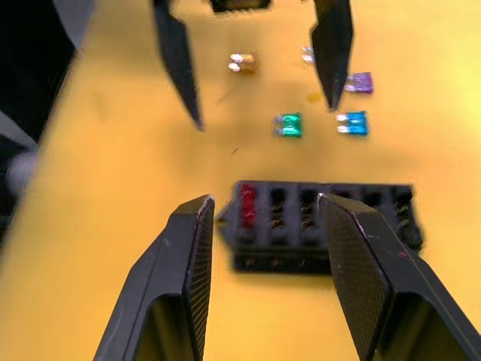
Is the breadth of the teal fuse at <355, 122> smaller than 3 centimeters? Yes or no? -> yes
